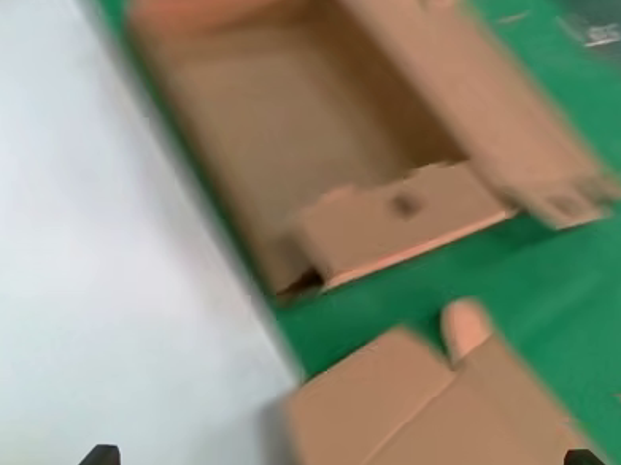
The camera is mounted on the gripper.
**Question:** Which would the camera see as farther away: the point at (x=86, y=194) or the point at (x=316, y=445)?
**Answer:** The point at (x=86, y=194), I'd say.

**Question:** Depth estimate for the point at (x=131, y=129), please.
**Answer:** Roughly 40.8 centimetres.

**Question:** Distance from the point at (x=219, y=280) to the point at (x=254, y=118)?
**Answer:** Just about 14.5 centimetres.

